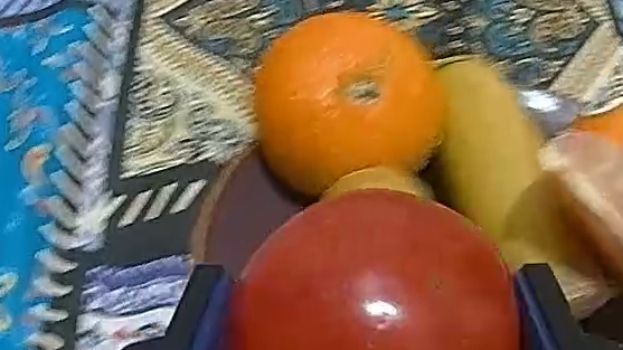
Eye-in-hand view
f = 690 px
Q1. If a robot cleared objects in order of distance from the camera, farthest first, would the small orange located at x=347, y=94 be cleared before the dark cherry tomato located at x=377, y=311?
A1. yes

Q2. If I tell someone to run a cable straight from the camera to one object, which needs less cable, the dark cherry tomato located at x=377, y=311 or the small orange located at x=347, y=94?
A2. the dark cherry tomato

